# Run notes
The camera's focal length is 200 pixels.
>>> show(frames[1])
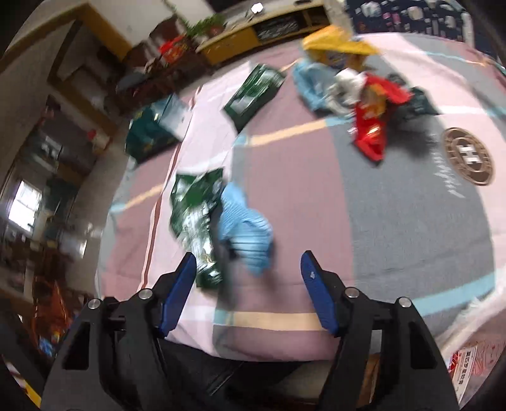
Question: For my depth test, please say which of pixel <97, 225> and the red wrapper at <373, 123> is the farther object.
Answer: Pixel <97, 225>

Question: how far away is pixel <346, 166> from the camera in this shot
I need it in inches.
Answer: ~6.7 inches

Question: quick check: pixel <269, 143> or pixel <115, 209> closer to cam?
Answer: Pixel <269, 143>

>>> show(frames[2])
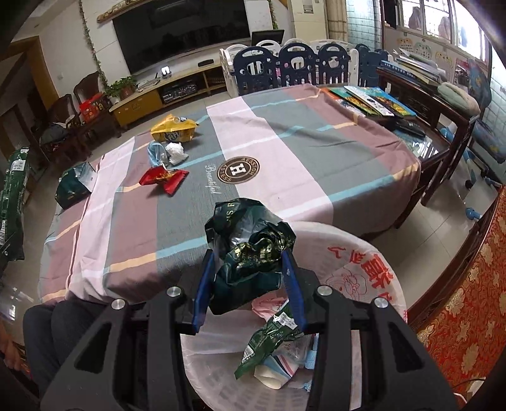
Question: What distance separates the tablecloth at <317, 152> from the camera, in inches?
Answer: ~14.4 inches

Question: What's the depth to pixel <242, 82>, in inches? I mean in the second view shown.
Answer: ~52.8 inches

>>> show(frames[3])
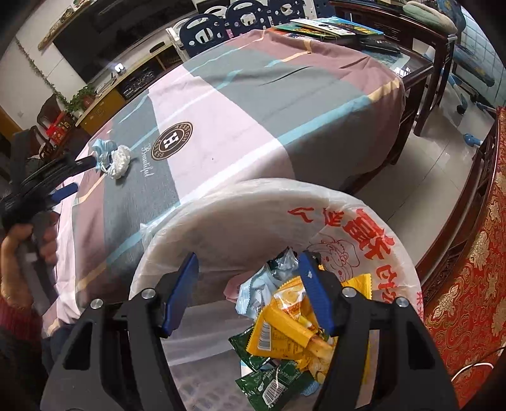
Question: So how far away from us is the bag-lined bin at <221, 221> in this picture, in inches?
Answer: ~7.8 inches

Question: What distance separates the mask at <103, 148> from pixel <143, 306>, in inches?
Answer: ~15.8 inches

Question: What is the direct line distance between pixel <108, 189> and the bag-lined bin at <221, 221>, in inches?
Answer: ~9.9 inches

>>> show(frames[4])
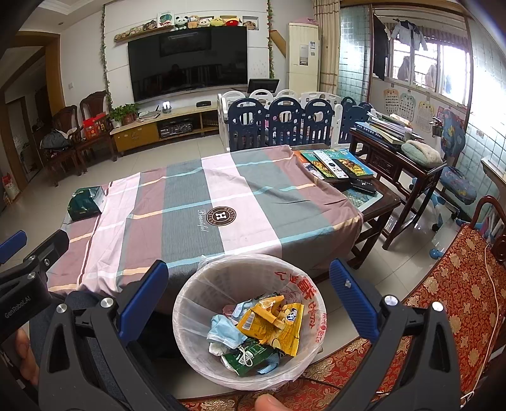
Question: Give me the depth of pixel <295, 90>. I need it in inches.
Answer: ~94.1 inches

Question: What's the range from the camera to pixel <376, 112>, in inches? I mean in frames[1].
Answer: ~5.6 inches

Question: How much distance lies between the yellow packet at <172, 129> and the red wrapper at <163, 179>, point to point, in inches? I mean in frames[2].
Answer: ~5.7 inches

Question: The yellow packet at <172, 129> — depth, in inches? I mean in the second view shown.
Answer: ~16.2 inches

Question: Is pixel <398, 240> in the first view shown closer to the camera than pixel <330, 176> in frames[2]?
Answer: Yes

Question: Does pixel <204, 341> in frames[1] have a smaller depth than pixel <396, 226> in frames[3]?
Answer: Yes

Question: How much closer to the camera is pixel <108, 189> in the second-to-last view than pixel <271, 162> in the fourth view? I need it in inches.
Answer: 19.0 inches

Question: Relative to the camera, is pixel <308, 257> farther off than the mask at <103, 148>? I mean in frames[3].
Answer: No

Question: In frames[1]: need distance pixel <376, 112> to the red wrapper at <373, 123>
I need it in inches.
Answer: ~0.4 inches

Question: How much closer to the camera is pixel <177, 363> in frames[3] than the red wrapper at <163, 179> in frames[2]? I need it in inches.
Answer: 7.5 inches

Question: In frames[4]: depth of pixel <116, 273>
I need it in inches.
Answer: ~14.4 inches

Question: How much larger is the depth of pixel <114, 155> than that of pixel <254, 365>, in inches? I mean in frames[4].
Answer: ~70.1 inches

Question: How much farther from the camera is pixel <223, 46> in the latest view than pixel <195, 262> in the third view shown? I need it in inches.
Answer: 74.4 inches

